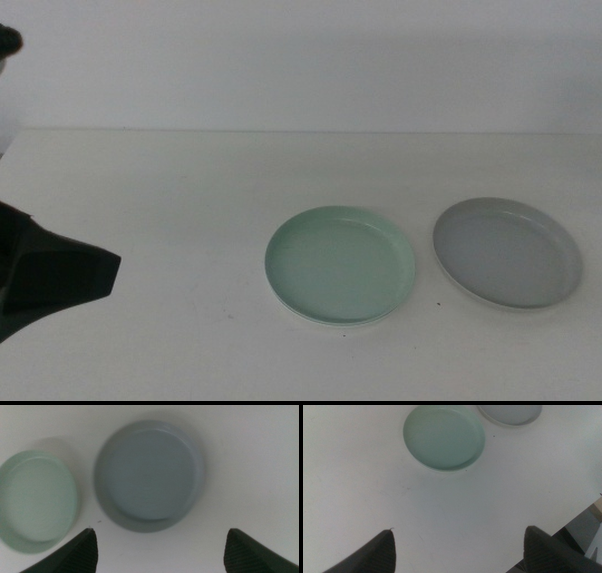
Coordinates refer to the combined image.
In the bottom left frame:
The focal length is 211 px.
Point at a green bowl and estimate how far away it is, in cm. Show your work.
Pixel: (37, 498)
Endpoints: (40, 450), (40, 552)
Span in pixels = 552 - 450 = 102 px
True span ~ 19.0 cm
Distance from the camera = focal length * true span / span in pixels = 211 * 19.0 / 102 = 39.3 cm
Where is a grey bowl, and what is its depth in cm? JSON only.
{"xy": [147, 475], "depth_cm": 35.5}
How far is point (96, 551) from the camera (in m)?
0.12
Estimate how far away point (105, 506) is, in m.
0.37
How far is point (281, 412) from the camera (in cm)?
31.7
